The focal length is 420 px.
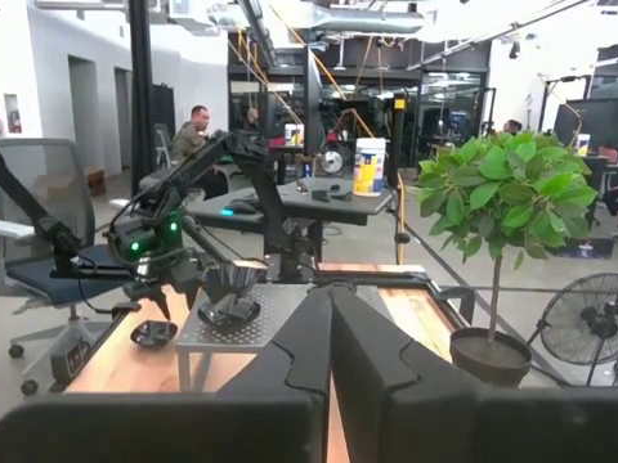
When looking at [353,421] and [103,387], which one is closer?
[353,421]

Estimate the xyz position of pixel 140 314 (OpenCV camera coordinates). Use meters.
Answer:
(-0.367, 0.181, 0.894)

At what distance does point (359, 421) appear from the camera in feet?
0.254

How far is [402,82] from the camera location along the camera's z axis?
5.923 m

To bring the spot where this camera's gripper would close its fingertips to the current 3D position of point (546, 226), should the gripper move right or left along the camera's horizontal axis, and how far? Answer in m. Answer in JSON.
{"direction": "right", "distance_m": 0.271}

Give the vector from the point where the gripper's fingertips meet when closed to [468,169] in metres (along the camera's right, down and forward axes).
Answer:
(0.198, -0.099, 0.435)

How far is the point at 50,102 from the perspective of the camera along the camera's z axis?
5078mm

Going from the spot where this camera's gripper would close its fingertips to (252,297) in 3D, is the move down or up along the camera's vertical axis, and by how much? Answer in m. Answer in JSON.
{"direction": "down", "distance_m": 0.090}

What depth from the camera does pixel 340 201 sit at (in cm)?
147.0

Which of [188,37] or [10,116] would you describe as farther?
[188,37]

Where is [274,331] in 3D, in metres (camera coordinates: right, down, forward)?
(-0.049, 0.142, 0.594)

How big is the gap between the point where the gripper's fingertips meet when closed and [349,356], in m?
0.027

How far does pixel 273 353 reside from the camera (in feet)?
0.226

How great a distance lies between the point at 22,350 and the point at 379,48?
557.2 cm

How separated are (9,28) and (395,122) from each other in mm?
5067

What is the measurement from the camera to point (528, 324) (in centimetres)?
267.9

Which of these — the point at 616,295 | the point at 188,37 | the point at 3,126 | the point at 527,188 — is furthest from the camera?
the point at 188,37

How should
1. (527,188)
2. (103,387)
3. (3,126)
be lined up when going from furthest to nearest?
(3,126) → (103,387) → (527,188)

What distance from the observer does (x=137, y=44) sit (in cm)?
91.7

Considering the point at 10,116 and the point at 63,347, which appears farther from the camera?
the point at 10,116

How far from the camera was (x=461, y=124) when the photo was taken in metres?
5.721

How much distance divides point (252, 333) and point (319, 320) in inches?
20.48

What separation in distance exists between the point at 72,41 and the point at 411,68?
4546 mm

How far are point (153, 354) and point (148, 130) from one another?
0.534 meters

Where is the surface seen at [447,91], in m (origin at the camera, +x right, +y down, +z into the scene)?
(1.862, -1.885, 5.722)

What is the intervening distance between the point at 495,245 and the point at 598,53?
599.8 centimetres

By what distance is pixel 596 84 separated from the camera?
5.120m
